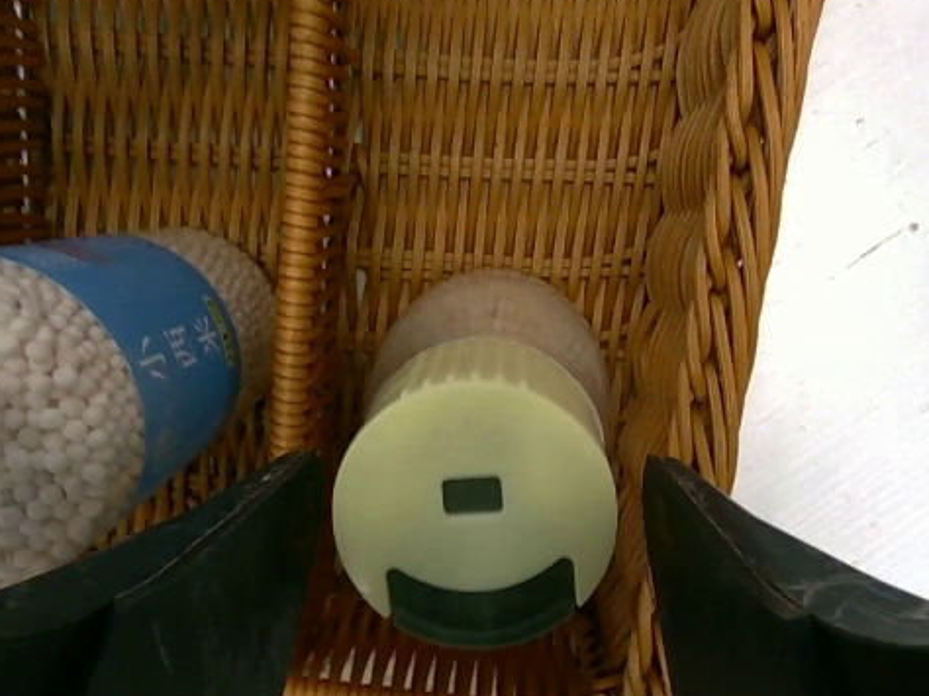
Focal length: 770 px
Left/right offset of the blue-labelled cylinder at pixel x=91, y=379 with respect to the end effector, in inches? 2.5 to the left
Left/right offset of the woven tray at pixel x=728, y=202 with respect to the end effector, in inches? 2.1 to the right
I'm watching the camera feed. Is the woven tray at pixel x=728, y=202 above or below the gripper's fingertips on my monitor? above
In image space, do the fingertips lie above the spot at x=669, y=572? yes
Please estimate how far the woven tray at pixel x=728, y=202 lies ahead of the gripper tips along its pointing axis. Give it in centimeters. 5.4
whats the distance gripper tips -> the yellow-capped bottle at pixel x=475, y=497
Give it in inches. 1.2
